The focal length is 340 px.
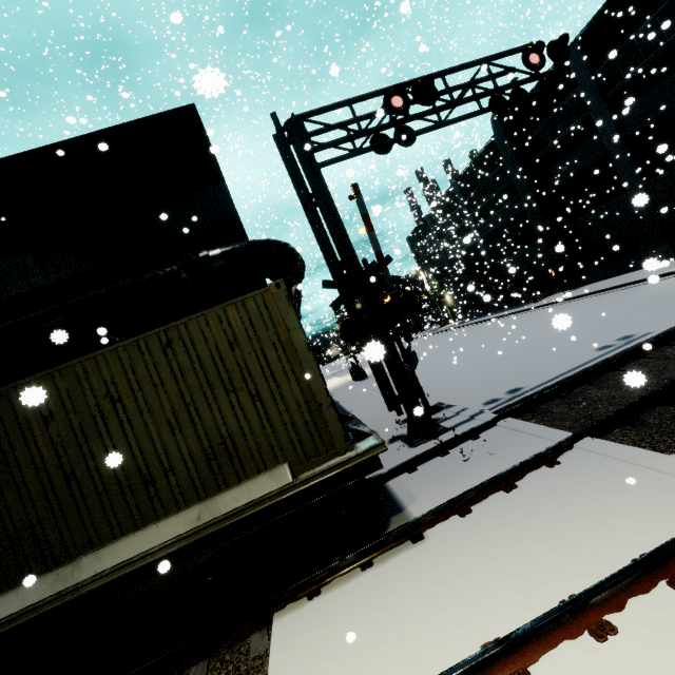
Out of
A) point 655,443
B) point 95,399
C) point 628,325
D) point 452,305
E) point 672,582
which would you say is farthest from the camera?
point 452,305

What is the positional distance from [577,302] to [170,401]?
25010 mm

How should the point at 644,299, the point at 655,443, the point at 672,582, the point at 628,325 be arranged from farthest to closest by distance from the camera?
the point at 644,299 → the point at 628,325 → the point at 655,443 → the point at 672,582

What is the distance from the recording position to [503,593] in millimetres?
3316

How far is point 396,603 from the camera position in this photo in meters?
3.75

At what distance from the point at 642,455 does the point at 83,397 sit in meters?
7.40

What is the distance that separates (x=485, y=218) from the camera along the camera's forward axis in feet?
114

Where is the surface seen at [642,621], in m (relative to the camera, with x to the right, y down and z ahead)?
(2.34, 2.18, 2.59)

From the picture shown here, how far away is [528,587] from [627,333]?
11006 millimetres

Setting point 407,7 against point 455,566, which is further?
point 407,7

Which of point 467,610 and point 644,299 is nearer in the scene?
point 467,610

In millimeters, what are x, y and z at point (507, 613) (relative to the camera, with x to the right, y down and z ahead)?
(1568, 2539, 3107)

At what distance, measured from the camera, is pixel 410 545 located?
4.60 m

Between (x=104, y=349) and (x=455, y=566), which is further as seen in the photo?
(x=104, y=349)

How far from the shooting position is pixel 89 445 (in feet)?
14.5

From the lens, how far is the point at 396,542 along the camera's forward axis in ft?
15.6

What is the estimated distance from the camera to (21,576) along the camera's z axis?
4.22m

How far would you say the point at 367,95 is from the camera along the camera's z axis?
877cm

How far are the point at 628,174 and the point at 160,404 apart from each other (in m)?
28.5

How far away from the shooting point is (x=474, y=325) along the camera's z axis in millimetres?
35656

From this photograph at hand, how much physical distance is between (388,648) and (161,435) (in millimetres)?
3565

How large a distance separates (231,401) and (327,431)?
4.64 ft

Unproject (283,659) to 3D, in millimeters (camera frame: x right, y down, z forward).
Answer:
(-584, 3466, 3631)
